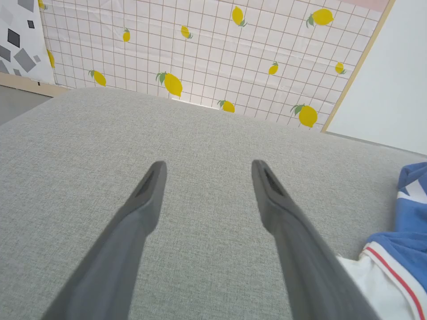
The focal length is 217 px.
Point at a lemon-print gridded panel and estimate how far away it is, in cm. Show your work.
Position in the image: (201, 53)
Edge pixels: (55, 64), (359, 64)
Apparent span = 359 - 55 = 304 px
Actual span ≈ 123.3 cm
Depth = focal length · actual span / apparent span = 217 · 123.3 / 304 = 88.0 cm
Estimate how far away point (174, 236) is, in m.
0.189
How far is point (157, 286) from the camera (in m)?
0.157
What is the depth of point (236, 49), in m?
0.798
